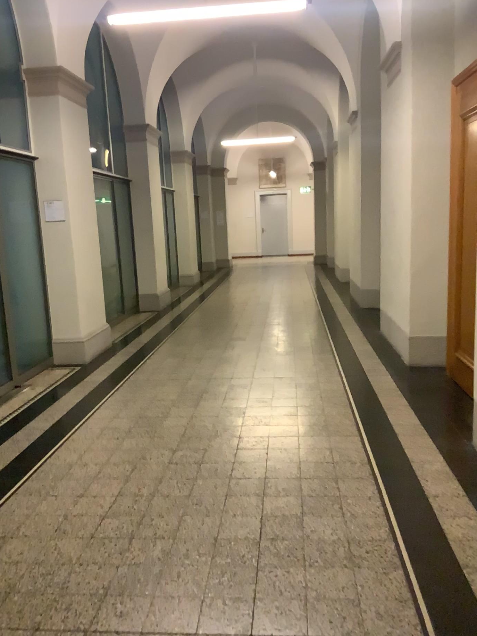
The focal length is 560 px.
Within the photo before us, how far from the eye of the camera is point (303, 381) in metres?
4.86

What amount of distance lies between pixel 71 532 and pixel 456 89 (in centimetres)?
412

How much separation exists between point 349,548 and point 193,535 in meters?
0.72

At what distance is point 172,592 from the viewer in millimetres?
2239

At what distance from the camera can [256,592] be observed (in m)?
2.22

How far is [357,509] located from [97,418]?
221 cm

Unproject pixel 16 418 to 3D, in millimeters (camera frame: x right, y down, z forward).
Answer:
(-1702, 767, 4282)

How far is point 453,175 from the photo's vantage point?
444 cm

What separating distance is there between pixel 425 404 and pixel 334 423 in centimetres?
76

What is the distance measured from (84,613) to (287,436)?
186 cm

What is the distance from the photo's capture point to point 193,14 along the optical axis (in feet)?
14.2

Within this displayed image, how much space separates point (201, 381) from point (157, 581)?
2.72 meters

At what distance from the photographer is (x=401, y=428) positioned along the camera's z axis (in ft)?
12.3

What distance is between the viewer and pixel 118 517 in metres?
2.82

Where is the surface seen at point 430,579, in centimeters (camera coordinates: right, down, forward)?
(76, 104, 223)

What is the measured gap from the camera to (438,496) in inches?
112

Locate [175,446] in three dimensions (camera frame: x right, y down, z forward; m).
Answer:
(-0.41, 0.84, 3.65)

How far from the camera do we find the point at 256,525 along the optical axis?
2687mm
